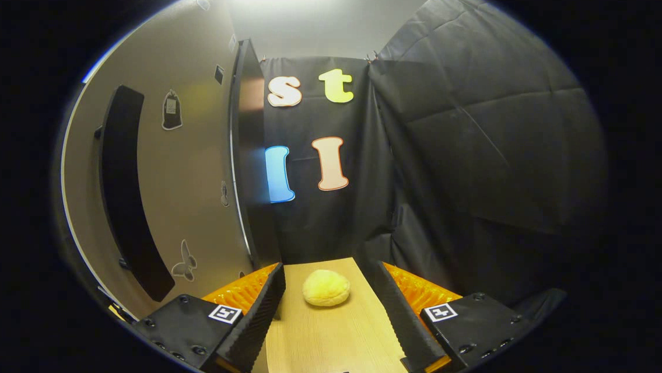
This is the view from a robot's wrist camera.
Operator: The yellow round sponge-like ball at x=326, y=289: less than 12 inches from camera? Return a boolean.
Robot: False
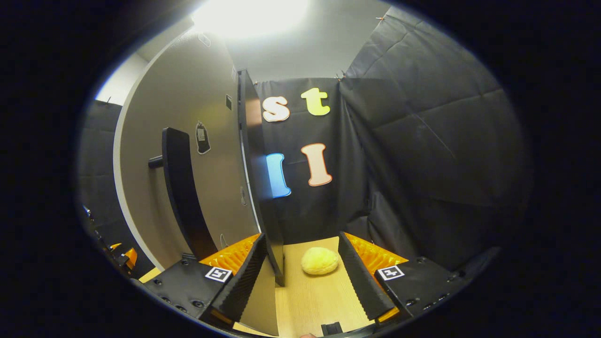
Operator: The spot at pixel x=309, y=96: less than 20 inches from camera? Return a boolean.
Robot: False
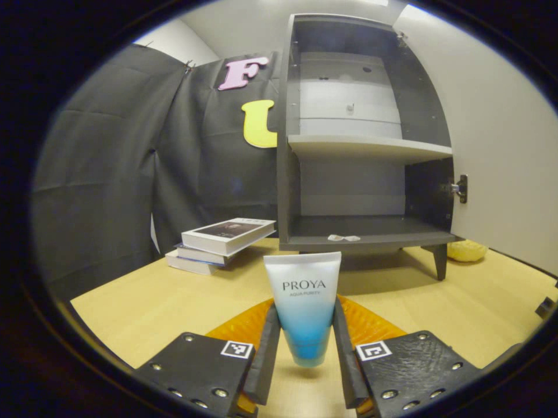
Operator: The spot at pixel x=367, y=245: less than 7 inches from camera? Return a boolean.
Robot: False
